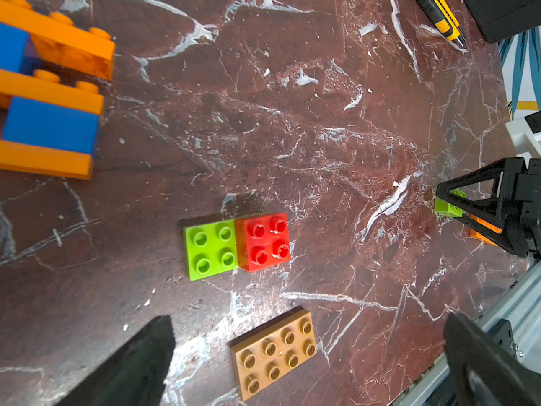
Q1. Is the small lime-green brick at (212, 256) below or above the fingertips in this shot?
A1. above

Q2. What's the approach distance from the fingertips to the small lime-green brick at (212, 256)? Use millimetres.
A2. 80

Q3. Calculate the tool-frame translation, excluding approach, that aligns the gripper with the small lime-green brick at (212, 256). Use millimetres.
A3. left by 63; down by 46

